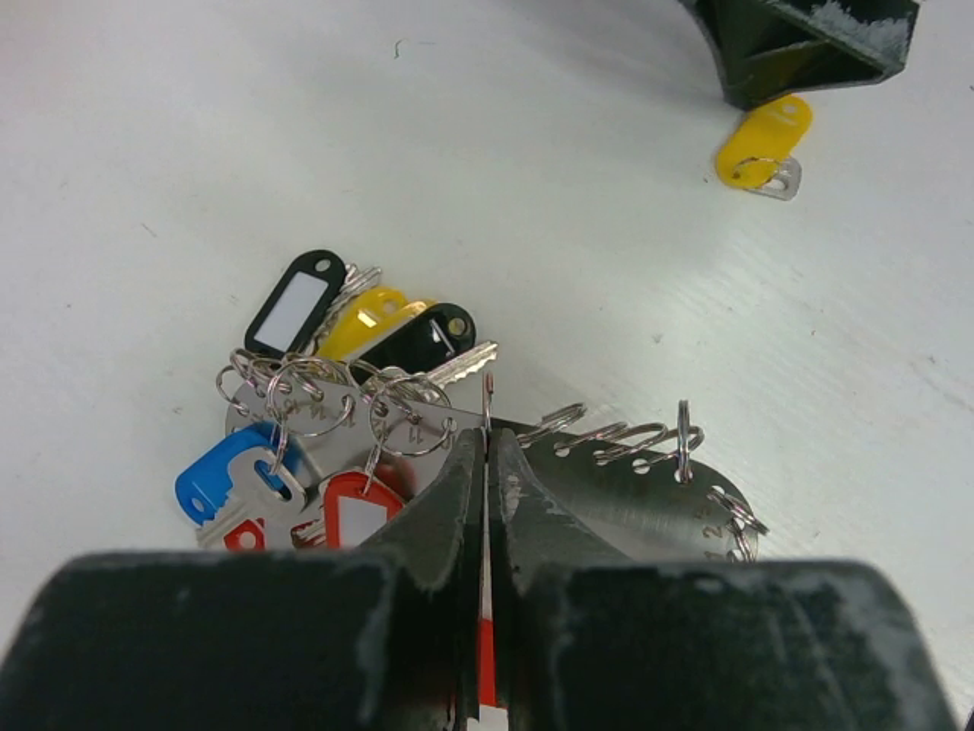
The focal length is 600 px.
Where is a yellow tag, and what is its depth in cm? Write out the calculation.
Position in the image: (752, 156)
Edges: (741, 125), (786, 158)
Apparent size = √((786 − 741)² + (158 − 125)²) = 56 px
Physical size ≈ 2.2 cm
Distance from the camera = focal length × physical size ÷ apparent size = 600 × 2.2 ÷ 56 = 23.6 cm
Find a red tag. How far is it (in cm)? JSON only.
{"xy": [353, 513], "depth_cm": 16.5}
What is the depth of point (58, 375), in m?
0.203
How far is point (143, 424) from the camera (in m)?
0.200
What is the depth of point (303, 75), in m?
0.238
